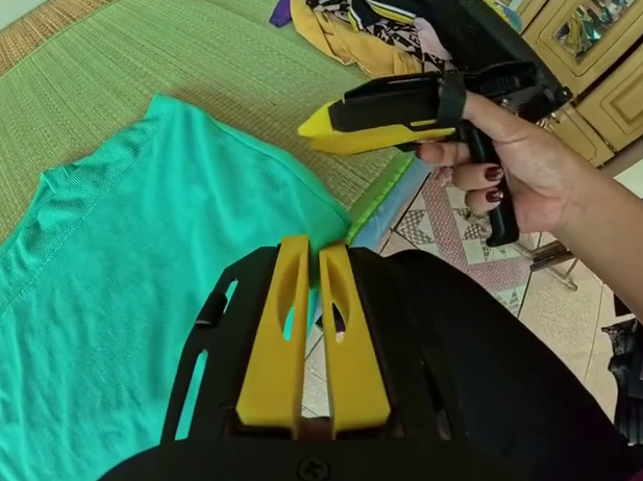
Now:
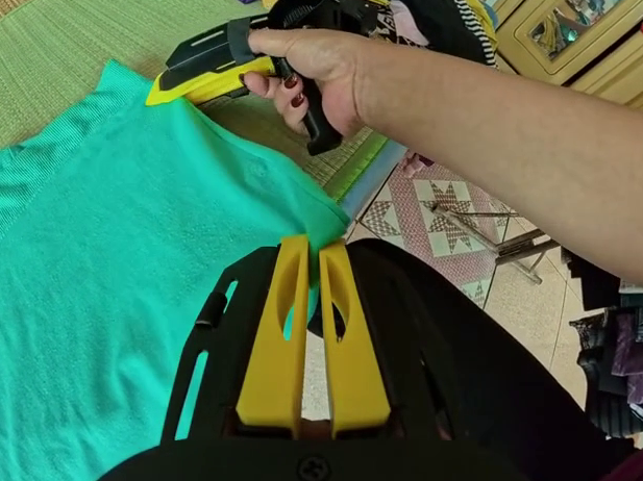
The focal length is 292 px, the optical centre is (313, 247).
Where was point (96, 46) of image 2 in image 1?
[141, 71]
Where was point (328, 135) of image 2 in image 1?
moved
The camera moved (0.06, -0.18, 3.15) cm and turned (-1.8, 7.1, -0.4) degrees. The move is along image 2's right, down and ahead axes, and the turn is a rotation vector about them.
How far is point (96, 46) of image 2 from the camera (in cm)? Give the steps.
Match in image 1: (141, 71)
Lens distortion: too large to triangulate
Depth ≈ 29.2 cm
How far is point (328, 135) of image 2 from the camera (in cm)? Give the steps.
Match in image 1: it moved, so can't triangulate
Depth ≈ 21.9 cm
